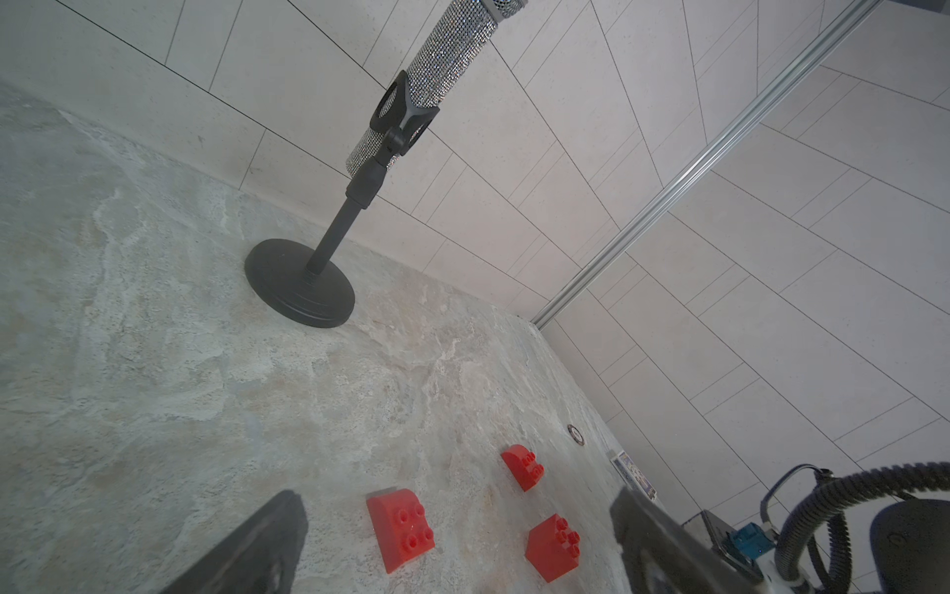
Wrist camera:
Relative to the gripper's fingertips, the small red lego brick at (397, 512) is positioned 4 centimetres left, 13 centimetres down and 8 centimetres forward.
Projected onto the approach axis, the distance from the fingertips to the microphone stand at (292, 273) comes to 24 centimetres.
The lateral shift required before the jaws line up with the microphone stand at (292, 273) is 16 centimetres left.
